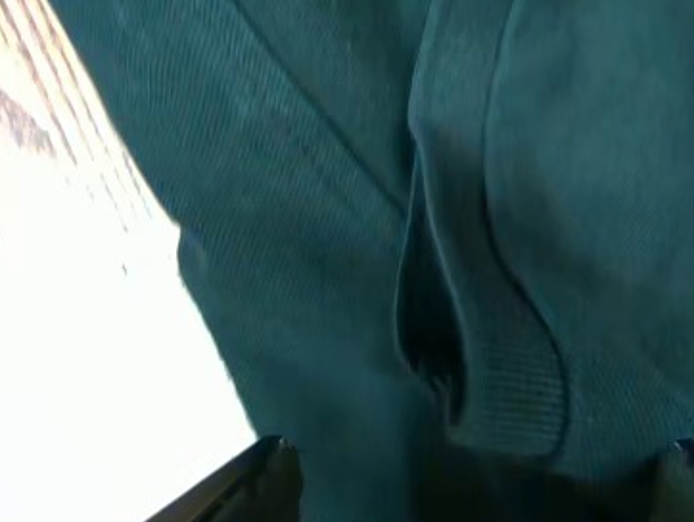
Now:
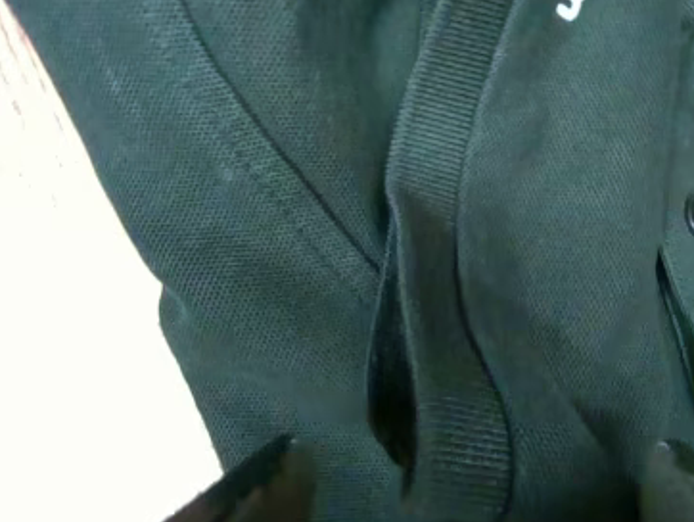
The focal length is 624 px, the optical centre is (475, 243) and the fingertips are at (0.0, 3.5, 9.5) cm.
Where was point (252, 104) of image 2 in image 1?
[265, 32]
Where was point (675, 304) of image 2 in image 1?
out of view
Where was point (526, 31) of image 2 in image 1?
out of view
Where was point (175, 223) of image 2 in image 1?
[191, 163]
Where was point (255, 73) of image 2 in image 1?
out of view
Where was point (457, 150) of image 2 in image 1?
[482, 83]
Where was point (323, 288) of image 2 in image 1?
[345, 230]
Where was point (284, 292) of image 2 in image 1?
[305, 235]
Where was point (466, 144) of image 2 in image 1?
[492, 76]
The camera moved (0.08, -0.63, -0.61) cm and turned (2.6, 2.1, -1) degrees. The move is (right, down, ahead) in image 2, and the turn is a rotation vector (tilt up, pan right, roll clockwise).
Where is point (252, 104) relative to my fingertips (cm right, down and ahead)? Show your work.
Same point in image 1: (265, 32)
Lens distortion: small
With the camera's turn undone = (265, 32) rotated by (-2.6, -2.1, 1) degrees = (246, 57)
Parallax in y = 57 - 104 = -47 px
Pixels from centre = 57 - 243 = -186 px
Depth = (focal length × move down - pixels from centre × move ahead) / parallax = (624 × (-0.63) - (-186) × (-0.61)) / (-47) = (-393.12 - 113.46) / (-47) = -506.58 / (-47) = 10.8 cm
Right of the camera = (x - centre x) × depth / focal length = (252 - 475) × 10.8 / 624 = -3.9 cm
Down from the camera = (y - centre y) × depth / focal length = (104 - 243) × 10.8 / 624 = -2.4 cm
Offset = (right, down, depth) - fingertips = (-3.9, -2.4, 10.8) - (0.0, 3.5, 9.5) = (-3.9, -5.9, 1.3) cm
Would the fingertips close on that exact spot? no
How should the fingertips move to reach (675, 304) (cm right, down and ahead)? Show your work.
Same point in image 1: out of view, so can't triangulate
Depth by eye ≈ 13.3 cm
Right of the camera = (x - centre x) × depth / focal length = (675 - 475) × 13.3 / 624 = 4.3 cm
Down from the camera = (y - centre y) × depth / focal length = (304 - 243) × 13.3 / 624 = 1.3 cm
Offset = (right, down, depth) - fingertips = (4.3, 1.3, 13.3) - (0.0, 3.5, 9.5) = (4.3, -2.2, 3.8) cm
Would the fingertips close on that exact spot? no
